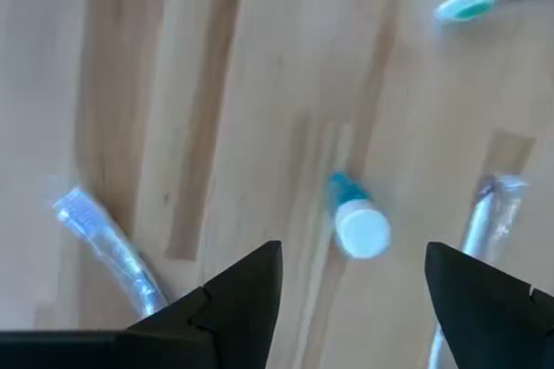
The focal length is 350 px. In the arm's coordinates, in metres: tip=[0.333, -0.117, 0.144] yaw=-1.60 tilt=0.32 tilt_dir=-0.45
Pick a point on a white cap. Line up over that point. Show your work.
White cap: at (361, 223)
Going straight down, the gripper lands at: (312, 216)
Offset right in the image: about 0.013 m
Offset up in the image: about 0.005 m
Image right, in the arm's axes = (cos(yaw), sin(yaw)) = (cos(-1.60), sin(-1.60)) = (-0.029, -1.000)
Image up, in the arm's axes = (-sin(yaw), cos(yaw)) = (1.000, -0.029)
Move = offset right * image right + offset up * image up = 0.013 * (-0.029, -1.000) + 0.005 * (1.000, -0.029) = (0.005, -0.013) m
New position = tip + move = (0.333, -0.117) + (0.005, -0.013) = (0.338, -0.130) m
Length of the move = sqrt(0.005^2 + (-0.013)^2) = 0.014 m
Already lined up (within 0.02 m)? 0.014 < 0.02, so yes
